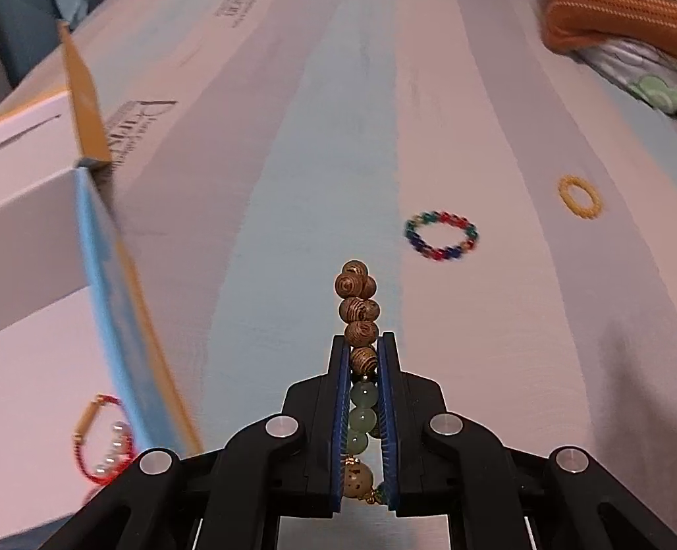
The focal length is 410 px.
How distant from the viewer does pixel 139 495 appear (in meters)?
0.055

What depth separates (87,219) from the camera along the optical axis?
8.70 inches

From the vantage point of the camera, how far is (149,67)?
62.1 centimetres

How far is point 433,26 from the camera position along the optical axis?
2.363 ft

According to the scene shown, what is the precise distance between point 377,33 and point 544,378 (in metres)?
0.689

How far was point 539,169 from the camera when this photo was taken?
17.70 inches

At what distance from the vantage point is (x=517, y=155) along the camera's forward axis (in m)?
0.466

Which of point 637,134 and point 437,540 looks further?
point 637,134

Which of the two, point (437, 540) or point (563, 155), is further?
point (563, 155)

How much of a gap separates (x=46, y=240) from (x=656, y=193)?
71.4cm

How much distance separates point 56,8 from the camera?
73.2cm

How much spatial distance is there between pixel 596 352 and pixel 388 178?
0.275 m

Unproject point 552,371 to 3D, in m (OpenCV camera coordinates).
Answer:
(0.172, 0.080, 0.289)

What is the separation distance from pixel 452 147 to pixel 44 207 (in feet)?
1.457

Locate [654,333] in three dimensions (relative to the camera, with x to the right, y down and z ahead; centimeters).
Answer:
(30.5, 6.2, 30.4)

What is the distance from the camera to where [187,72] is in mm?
603

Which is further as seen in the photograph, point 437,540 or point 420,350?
point 420,350

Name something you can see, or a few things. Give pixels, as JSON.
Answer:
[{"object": "open box", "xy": [2, 348]}, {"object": "wood bracelet", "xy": [357, 308]}]
